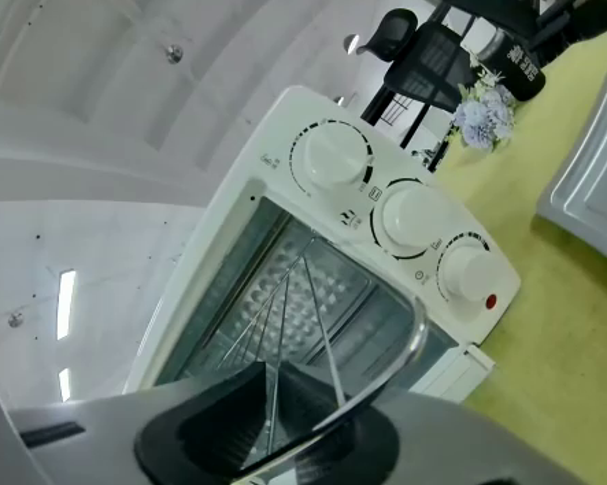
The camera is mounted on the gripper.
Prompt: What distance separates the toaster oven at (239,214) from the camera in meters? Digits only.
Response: 0.141

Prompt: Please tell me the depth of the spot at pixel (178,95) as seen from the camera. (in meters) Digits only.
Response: 2.288

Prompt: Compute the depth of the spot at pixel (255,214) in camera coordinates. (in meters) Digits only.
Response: 0.153

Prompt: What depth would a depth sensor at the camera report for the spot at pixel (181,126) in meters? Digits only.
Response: 2.675

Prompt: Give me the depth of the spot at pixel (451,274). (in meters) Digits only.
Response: 0.134

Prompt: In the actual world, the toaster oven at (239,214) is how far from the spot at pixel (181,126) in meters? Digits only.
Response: 3.589

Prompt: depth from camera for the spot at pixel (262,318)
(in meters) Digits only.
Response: 0.406

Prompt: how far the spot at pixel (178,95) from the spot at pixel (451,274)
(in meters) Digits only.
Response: 3.517

